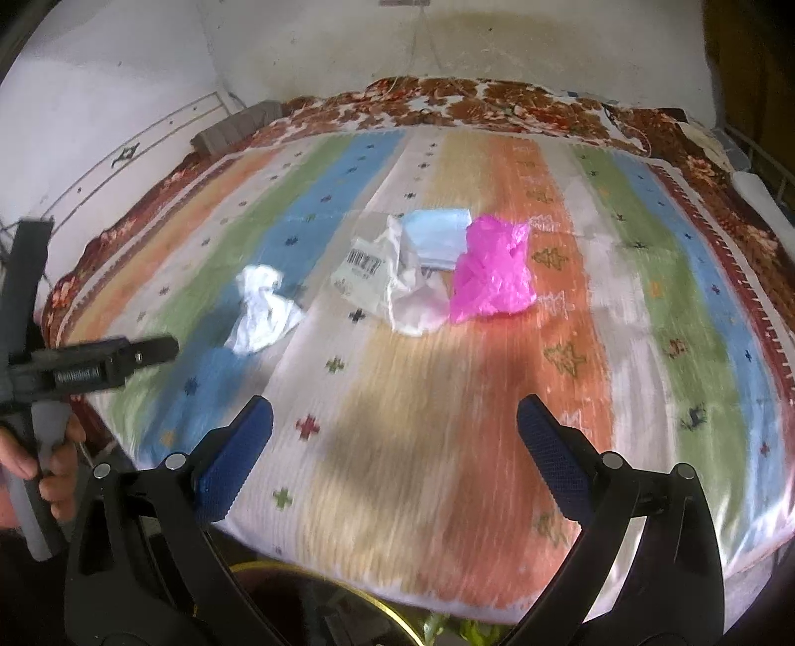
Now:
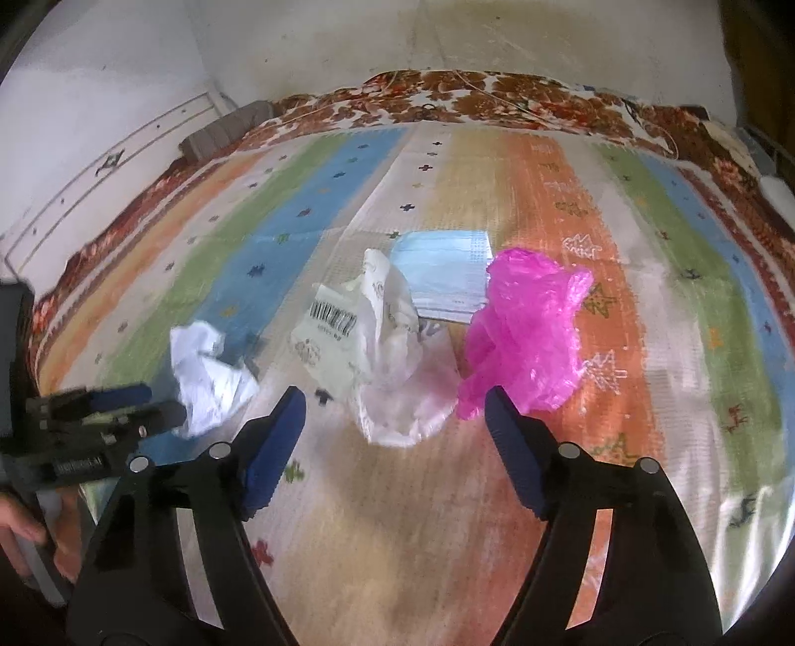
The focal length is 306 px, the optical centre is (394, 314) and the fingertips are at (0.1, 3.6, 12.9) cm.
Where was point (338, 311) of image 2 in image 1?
[368, 257]
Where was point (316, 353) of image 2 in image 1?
[350, 287]
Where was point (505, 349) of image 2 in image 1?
[478, 277]
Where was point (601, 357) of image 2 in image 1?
[554, 295]
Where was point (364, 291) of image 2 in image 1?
[389, 238]
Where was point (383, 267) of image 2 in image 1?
[399, 227]
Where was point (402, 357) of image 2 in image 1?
[412, 285]
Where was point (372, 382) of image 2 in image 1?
[394, 297]
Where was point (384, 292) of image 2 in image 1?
[400, 243]
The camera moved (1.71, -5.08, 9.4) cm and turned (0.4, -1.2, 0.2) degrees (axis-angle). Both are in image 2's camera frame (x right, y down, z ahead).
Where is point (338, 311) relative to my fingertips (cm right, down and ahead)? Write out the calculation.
Match in image 1: (368, 257)
Lens distortion: small
Corrected for the turn = (368, 257) rotated by (-0.4, 1.2, -0.2) degrees = (374, 259)
Parallax in y = 259 - 311 = -52 px
Pixels from centre = 259 - 314 = -55 px
Depth = (focal length · move down - pixels from centre · move ahead) / parallax = (306 · (-5.08) - (-55) · 9.4) / (-52) = (-1554.48 - (-517)) / (-52) = -1037.48 / (-52) = 20.0 cm
Right of the camera = (x - centre x) · depth / focal length = (338 - 394) · 20.0 / 306 = -3.7 cm
Down from the camera = (y - centre y) · depth / focal length = (311 - 314) · 20.0 / 306 = -0.2 cm
Offset = (right, down, depth) - fingertips = (-3.7, -0.2, 20.0) - (0.1, 3.6, 12.9) = (-3.8, -3.8, 7.1) cm
Is that point where the fingertips would close? no
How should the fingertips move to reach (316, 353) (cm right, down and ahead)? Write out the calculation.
Match in image 1: (350, 287)
Lens distortion: small
Corrected for the turn = (350, 287) rotated by (-0.4, 1.2, -0.2) degrees = (356, 289)
Parallax in y = 289 - 353 = -64 px
Pixels from centre = 289 - 314 = -25 px
Depth = (focal length · move down - pixels from centre · move ahead) / parallax = (306 · (-5.08) - (-25) · 9.4) / (-64) = (-1554.48 - (-235)) / (-64) = -1319.48 / (-64) = 20.6 cm
Right of the camera ≈ -5.4 cm
Down from the camera ≈ 2.7 cm
Offset = (right, down, depth) - fingertips = (-5.4, 2.7, 20.6) - (0.1, 3.6, 12.9) = (-5.5, -0.9, 7.7) cm
Is that point where the fingertips would close? no
